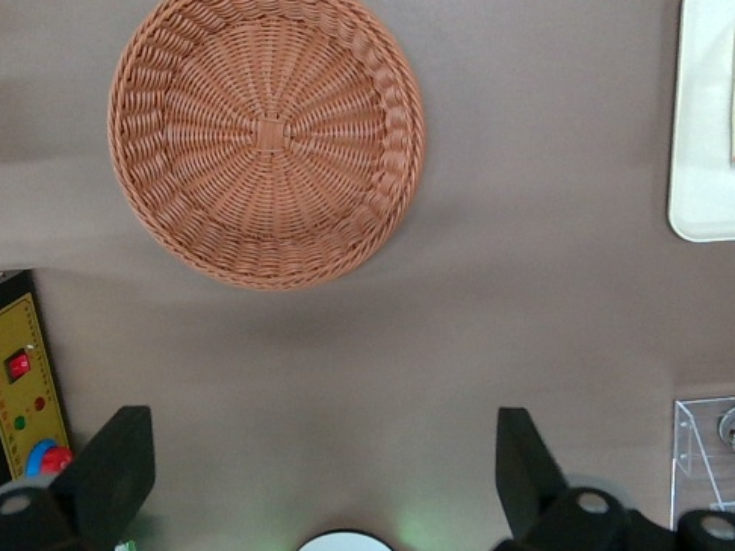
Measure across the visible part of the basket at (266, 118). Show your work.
True size ≈ 28.6 cm
Edges: (109, 128), (422, 128)
Size in the image = 422 - 109 = 313 px
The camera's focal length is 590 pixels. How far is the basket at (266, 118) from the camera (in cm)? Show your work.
Depth = focal length × true size / size in the image = 590 × 28.6 / 313 = 53.9 cm
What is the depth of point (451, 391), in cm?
65.8
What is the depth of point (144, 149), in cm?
56.3
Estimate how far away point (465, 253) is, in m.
0.618
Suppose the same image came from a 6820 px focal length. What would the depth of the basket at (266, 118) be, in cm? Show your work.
Depth = focal length × true size / size in the image = 6820 × 28.6 / 313 = 623.2 cm
